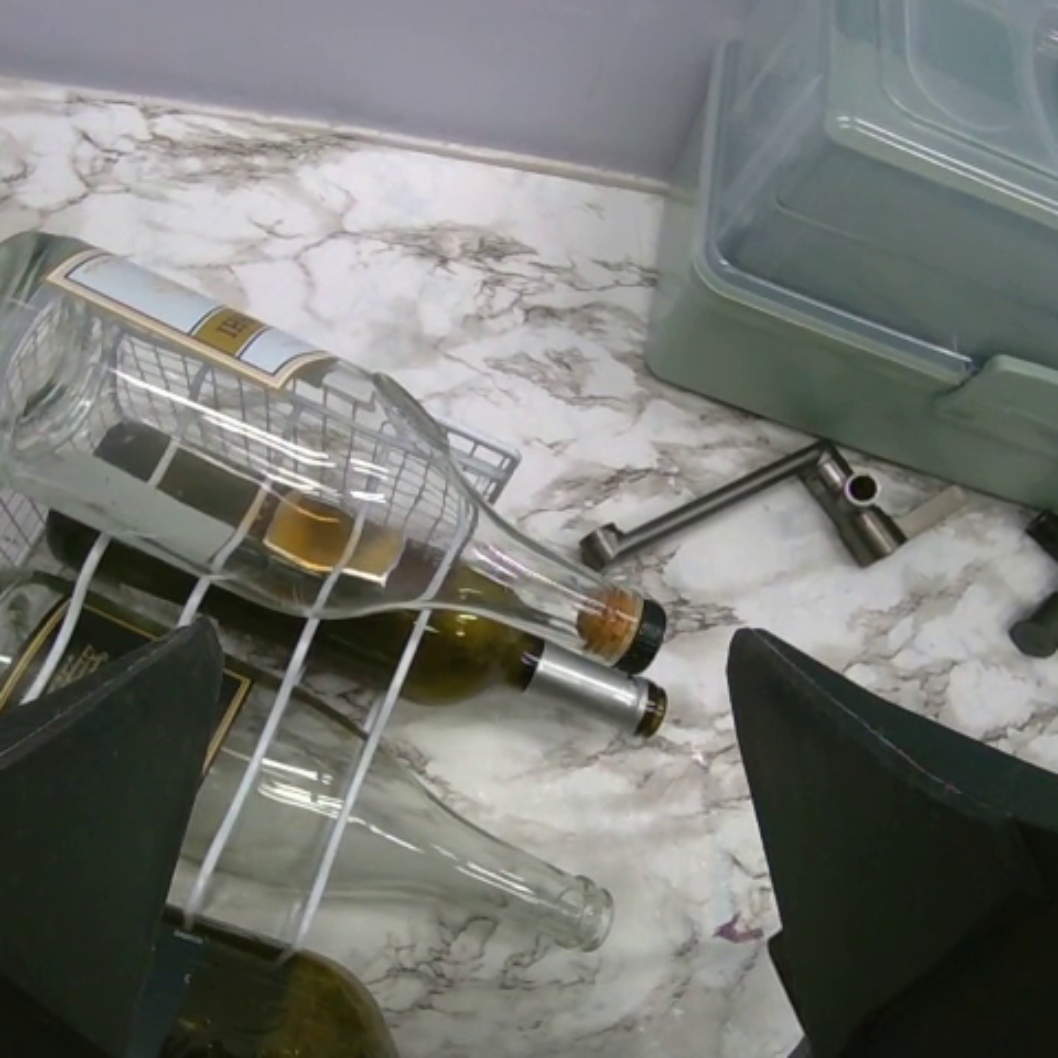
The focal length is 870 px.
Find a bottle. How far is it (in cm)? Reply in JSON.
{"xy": [60, 342], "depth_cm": 27.1}
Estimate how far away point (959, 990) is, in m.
0.074
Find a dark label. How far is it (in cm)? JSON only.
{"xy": [104, 638], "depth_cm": 32.2}
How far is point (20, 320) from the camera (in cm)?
26.6
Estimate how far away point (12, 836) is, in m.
0.087
